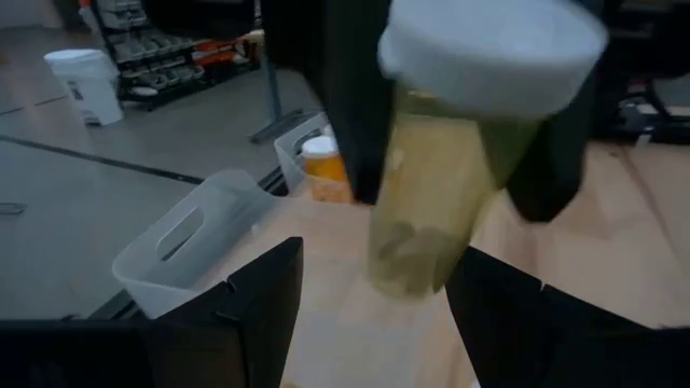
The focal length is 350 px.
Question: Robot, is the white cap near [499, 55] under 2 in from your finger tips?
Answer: no

